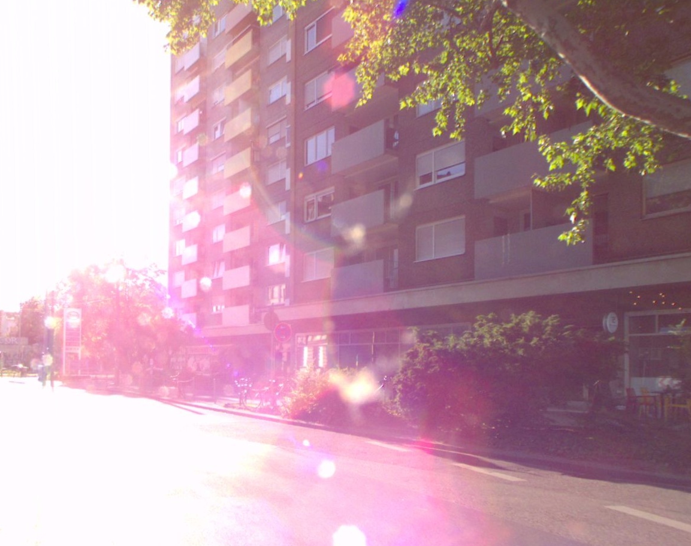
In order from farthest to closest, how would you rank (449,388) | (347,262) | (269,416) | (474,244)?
(347,262) → (474,244) → (269,416) → (449,388)

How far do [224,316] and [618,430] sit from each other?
111ft

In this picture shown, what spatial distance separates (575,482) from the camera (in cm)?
810

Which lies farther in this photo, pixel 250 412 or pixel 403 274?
pixel 403 274

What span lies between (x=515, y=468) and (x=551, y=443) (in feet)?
4.72

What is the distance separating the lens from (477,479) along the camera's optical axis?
7913mm

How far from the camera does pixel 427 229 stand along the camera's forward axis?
77.9ft

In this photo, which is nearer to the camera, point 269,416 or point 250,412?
point 269,416

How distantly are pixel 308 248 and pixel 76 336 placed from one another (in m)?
37.7

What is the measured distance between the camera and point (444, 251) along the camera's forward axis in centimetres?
2304

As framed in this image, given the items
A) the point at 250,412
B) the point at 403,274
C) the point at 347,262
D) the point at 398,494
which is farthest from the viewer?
the point at 347,262

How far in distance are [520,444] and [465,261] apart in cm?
1173

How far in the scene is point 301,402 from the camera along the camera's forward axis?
1601 cm

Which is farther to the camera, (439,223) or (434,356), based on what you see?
(439,223)

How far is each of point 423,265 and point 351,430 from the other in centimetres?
1101

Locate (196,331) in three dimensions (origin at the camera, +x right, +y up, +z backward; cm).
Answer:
(-1168, -436, -4372)

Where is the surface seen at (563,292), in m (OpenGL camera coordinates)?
(5.85, -0.66, -18.24)

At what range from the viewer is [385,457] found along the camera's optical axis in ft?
31.7

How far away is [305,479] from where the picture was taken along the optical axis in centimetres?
744

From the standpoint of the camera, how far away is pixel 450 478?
7874 mm

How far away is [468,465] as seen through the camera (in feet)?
29.9

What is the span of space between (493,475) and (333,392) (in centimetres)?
724

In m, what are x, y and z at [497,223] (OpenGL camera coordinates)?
(4.96, 1.55, -22.32)
